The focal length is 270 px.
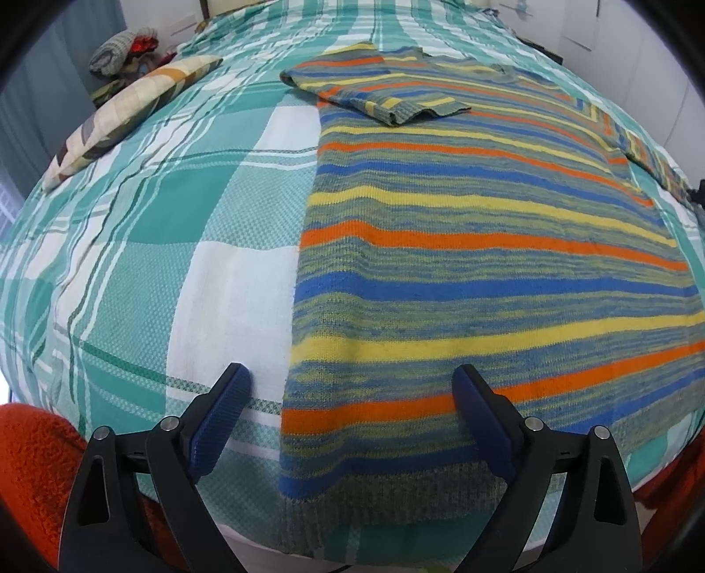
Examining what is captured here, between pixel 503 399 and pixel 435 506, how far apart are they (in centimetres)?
5.2

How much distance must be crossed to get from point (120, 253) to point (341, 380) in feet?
0.56

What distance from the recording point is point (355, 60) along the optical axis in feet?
0.79

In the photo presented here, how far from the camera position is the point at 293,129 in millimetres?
192

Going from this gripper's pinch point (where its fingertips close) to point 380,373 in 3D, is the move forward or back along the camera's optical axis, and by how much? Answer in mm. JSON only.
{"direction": "back", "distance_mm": 28}

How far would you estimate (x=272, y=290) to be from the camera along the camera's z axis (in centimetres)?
12.4

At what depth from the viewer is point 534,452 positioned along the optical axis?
2.08 inches

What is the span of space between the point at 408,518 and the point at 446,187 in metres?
0.17

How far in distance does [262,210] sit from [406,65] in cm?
30.8

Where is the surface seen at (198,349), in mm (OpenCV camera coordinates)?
(-72, 27, 113)

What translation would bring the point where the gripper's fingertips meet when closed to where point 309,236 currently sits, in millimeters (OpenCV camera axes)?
(-20, -63, 0)

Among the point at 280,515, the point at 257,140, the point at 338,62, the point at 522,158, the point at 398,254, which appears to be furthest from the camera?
the point at 338,62

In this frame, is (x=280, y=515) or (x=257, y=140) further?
(x=257, y=140)

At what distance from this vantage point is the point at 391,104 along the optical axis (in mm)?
184

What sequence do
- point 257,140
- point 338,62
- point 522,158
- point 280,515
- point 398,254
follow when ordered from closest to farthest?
point 280,515 → point 398,254 → point 522,158 → point 257,140 → point 338,62

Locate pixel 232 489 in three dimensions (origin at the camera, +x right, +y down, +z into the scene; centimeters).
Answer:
(-5.0, 8.4, 8.6)

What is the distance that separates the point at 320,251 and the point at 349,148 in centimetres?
8.8

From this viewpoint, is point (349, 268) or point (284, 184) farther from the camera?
point (284, 184)

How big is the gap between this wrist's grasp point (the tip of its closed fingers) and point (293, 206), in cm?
9.3

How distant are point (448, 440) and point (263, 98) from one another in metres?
0.34

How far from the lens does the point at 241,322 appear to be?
0.12m

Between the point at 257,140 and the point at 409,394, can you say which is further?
the point at 257,140

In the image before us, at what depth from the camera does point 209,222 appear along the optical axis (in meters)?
0.15

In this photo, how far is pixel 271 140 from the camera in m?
0.19

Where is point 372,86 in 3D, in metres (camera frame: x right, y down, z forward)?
(0.022, -0.210, 0.219)

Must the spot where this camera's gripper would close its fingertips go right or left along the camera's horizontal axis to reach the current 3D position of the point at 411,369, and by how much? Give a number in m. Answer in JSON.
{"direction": "right", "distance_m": 0.024}

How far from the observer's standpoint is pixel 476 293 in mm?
112
